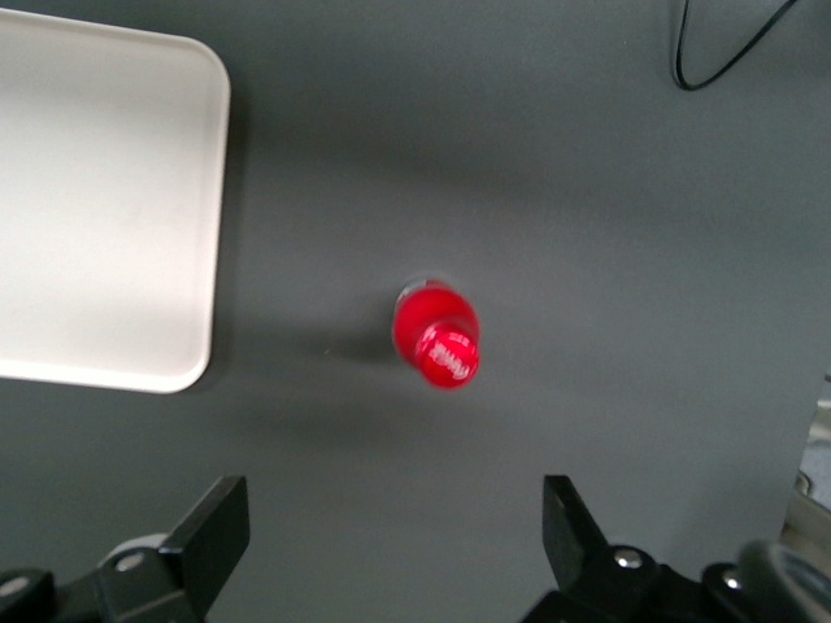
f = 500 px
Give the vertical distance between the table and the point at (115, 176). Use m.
about 0.000 meters
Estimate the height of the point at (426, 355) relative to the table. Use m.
about 0.175 meters
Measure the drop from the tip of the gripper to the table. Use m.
about 0.245 meters
